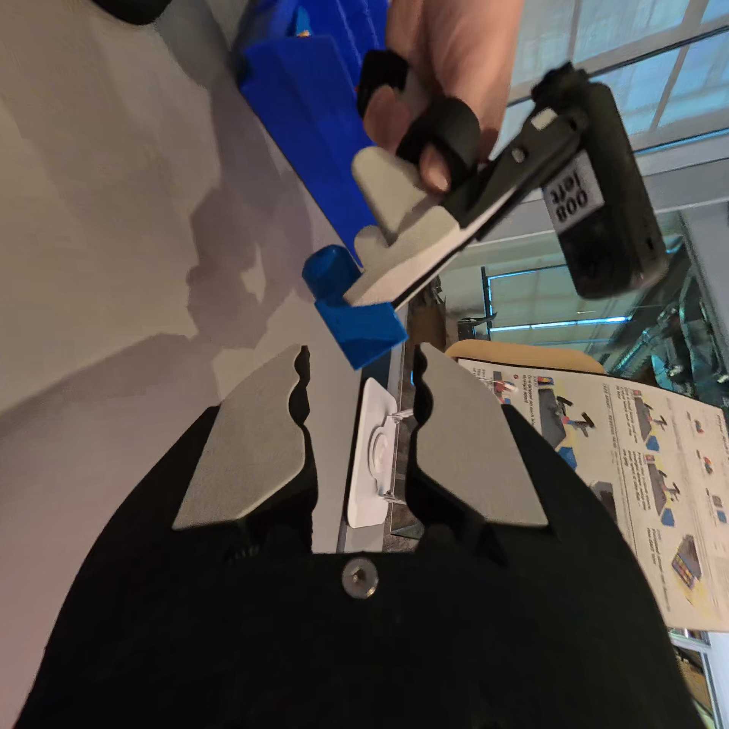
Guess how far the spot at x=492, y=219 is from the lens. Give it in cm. 17.3
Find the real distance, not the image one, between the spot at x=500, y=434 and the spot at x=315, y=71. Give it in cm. 30.9
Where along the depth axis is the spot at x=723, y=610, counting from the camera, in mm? 349
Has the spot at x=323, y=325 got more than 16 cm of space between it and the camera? Yes.
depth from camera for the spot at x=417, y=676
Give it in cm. 4.0
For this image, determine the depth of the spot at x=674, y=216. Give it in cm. 270.4
